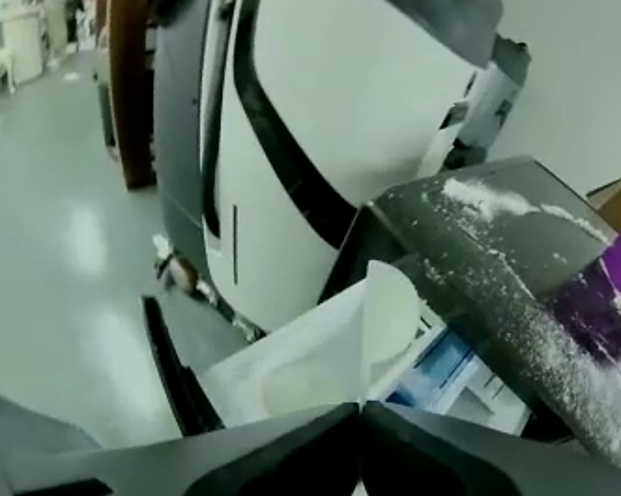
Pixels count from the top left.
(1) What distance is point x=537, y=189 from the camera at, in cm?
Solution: roughly 34.2 cm
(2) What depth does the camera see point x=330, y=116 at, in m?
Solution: roughly 0.394 m
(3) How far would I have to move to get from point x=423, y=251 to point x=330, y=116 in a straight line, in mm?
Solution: roughly 296 mm
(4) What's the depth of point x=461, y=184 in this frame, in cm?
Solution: roughly 26.0 cm
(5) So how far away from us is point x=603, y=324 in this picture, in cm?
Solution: roughly 16.2 cm
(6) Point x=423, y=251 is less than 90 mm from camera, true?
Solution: no
